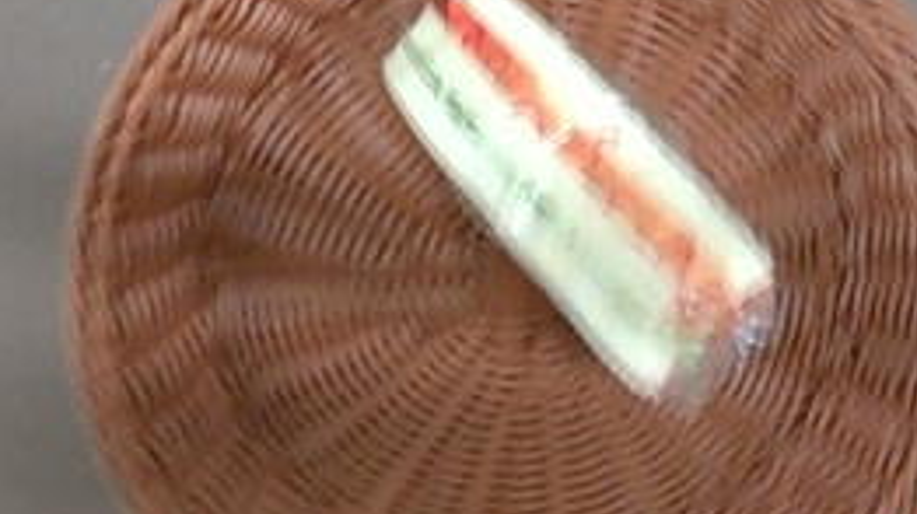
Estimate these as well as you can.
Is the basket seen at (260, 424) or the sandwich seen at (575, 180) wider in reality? The basket
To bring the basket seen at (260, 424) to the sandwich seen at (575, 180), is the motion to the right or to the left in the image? Right
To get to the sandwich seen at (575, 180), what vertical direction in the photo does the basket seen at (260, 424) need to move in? Up
